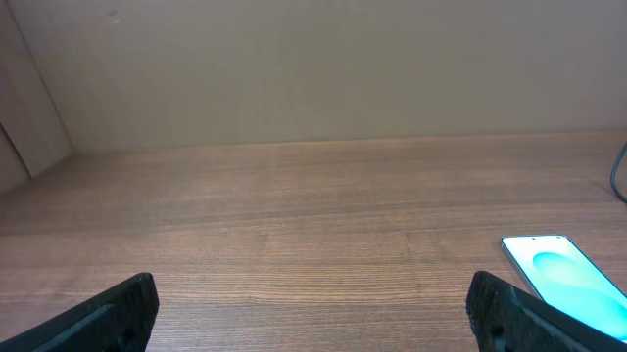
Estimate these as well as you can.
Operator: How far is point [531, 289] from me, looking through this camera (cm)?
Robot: ~29.6 centimetres.
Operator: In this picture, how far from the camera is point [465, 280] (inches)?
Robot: ~12.2 inches.
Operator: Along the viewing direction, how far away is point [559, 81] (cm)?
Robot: ~56.0 centimetres.
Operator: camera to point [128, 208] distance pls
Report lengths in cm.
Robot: ~46.9 centimetres.
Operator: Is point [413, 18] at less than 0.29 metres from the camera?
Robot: No.
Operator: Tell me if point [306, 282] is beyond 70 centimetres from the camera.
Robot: No.
